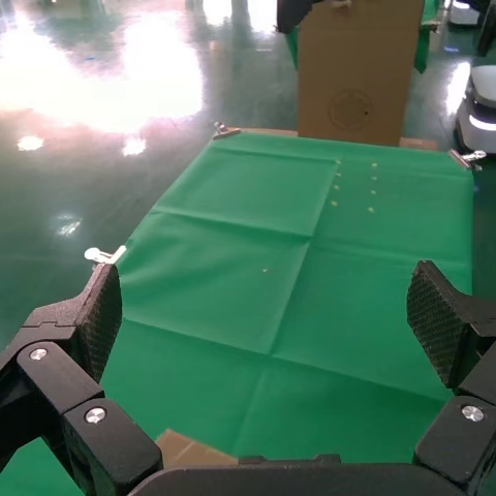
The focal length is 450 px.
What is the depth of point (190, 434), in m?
0.55
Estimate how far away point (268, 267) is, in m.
0.76
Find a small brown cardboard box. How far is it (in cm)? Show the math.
Position in the image: (360, 36)
Endpoints: (299, 62), (410, 73)
Size in the image = √((410 - 299)² + (73 - 62)²) = 112 px
Physical size ≈ 38.2 cm
Distance from the camera = focal length · physical size / size in the image = 450 · 38.2 / 112 = 153.5 cm
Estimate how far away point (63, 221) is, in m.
1.86
